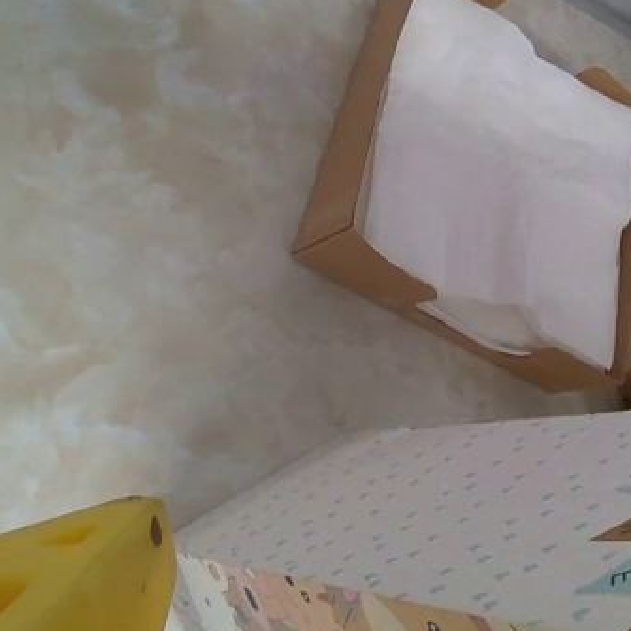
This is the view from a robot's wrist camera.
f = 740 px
The box at pixel [328, 243] is to the right of the end effector, true? Format: JSON
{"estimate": false}
How far ahead of the fingertips, along the approach axis, is the box at pixel [328, 243] (meters)? Format: JSON
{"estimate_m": 0.268}
